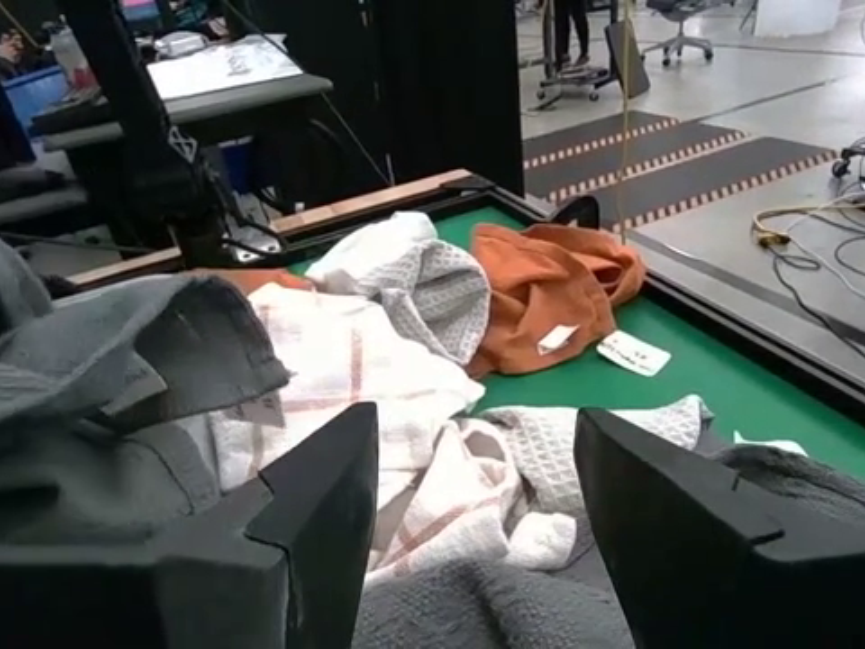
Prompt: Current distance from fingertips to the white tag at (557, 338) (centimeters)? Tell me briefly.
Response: 37.5 cm in a straight line.

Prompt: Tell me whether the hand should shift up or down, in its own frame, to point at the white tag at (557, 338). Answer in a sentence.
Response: It's down in the gripper's frame.

